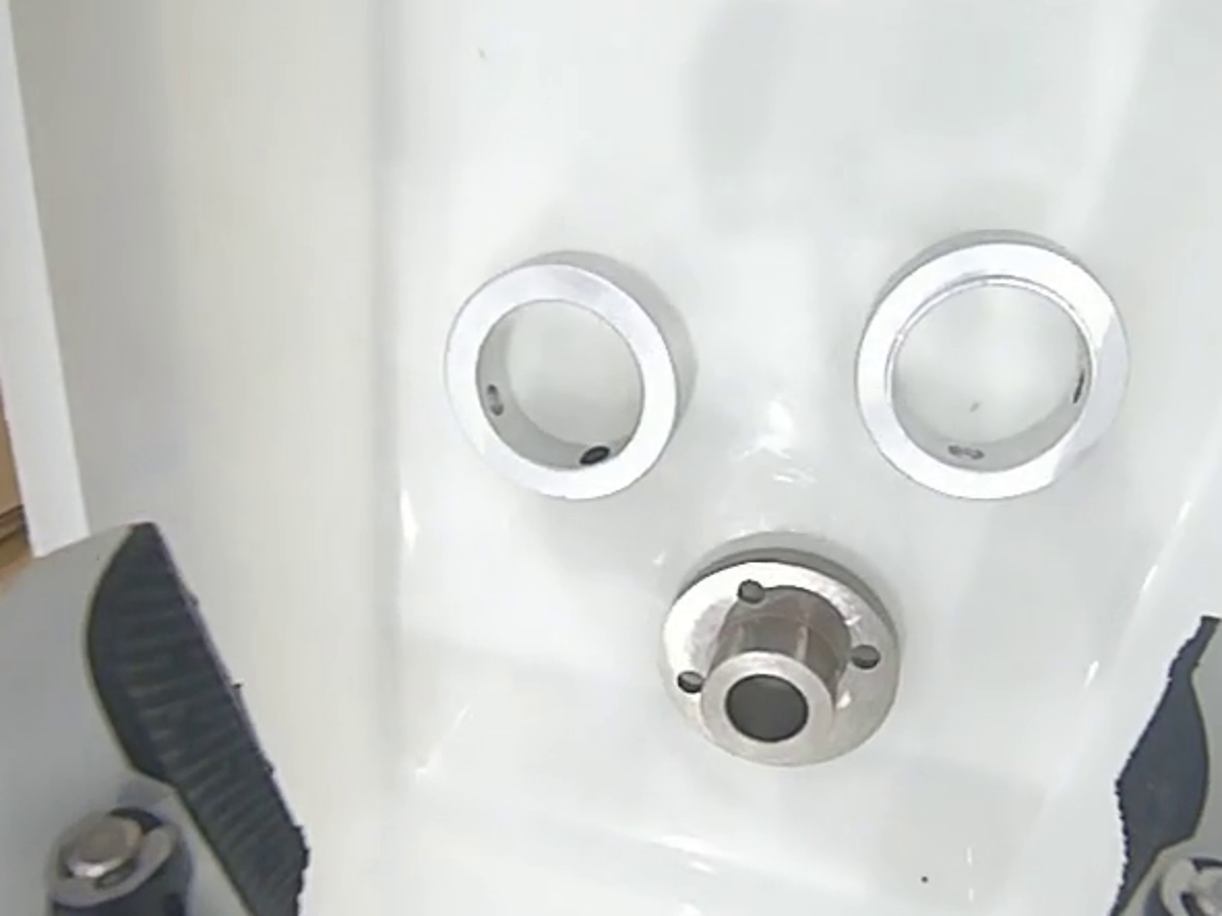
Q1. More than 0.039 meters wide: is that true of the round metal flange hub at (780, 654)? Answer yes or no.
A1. Yes.

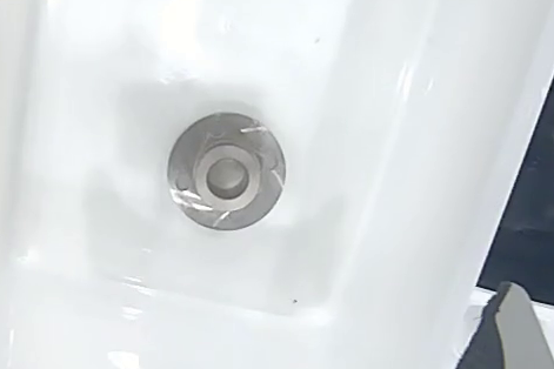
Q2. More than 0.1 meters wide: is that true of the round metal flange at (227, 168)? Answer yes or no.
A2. No.

